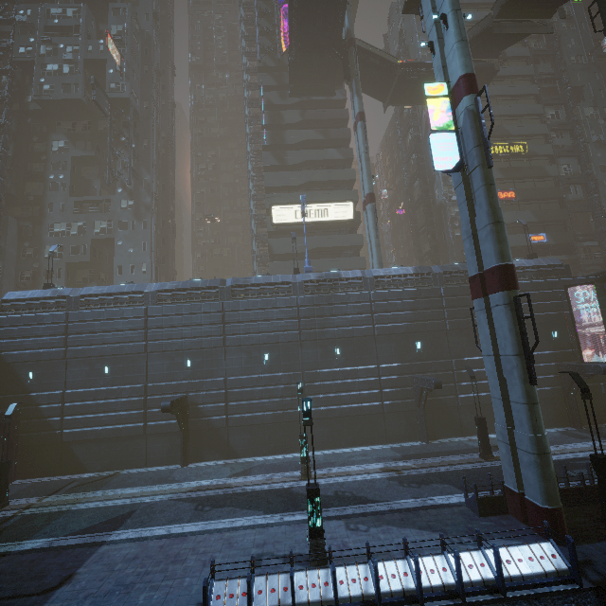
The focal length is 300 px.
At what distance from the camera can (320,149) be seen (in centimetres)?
4144

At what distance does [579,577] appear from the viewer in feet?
28.8

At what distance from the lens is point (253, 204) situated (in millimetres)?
45344

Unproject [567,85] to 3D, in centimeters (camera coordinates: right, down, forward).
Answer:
(3909, -3209, 4475)

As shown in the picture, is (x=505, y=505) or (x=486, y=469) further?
(x=486, y=469)

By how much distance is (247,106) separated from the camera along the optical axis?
45.2 m

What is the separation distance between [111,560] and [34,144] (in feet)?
171

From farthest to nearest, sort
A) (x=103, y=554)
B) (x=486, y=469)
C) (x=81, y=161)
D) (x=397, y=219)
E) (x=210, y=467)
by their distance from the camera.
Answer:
(x=397, y=219)
(x=81, y=161)
(x=210, y=467)
(x=486, y=469)
(x=103, y=554)

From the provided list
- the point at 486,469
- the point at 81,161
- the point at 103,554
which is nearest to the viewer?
the point at 103,554

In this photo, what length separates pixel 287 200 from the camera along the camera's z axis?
38562 millimetres

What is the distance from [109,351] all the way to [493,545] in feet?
82.8

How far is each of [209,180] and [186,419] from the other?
6096 centimetres

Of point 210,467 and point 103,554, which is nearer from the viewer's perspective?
point 103,554

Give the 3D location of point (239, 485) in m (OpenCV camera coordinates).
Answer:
(-3.73, 10.65, 17.70)

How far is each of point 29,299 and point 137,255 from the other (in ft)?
52.7

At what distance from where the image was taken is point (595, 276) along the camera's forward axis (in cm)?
2598

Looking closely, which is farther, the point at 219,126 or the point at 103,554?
the point at 219,126

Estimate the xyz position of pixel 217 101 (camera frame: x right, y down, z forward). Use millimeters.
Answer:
(-20239, -47522, 71562)

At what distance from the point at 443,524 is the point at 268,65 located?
52.2 meters

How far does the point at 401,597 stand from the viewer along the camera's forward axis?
872 cm

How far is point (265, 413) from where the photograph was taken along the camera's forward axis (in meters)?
23.0

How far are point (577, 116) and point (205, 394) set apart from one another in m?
58.2

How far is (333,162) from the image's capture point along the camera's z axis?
40.5 m
